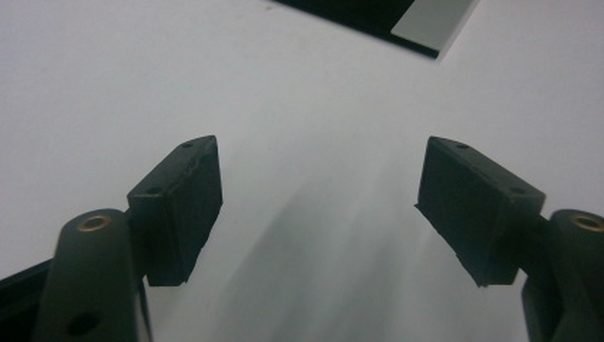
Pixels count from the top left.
Measure point (385, 205) to point (375, 235), straight line. Use m. Return JSON.
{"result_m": 0.014}
Is the distance from the camera to point (375, 235) smaller than the distance from the camera to point (220, 146)? Return JSON.
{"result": true}
So how far away from us is point (344, 150) in this picture, in m? Return JSON.
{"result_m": 0.142}
Tell me how far into the scene point (385, 205) sits, measured from the camera. Use m. Return JSON.
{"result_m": 0.127}
Point (594, 187) and point (79, 54): which is further from the camera? Return JSON.
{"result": "point (79, 54)"}
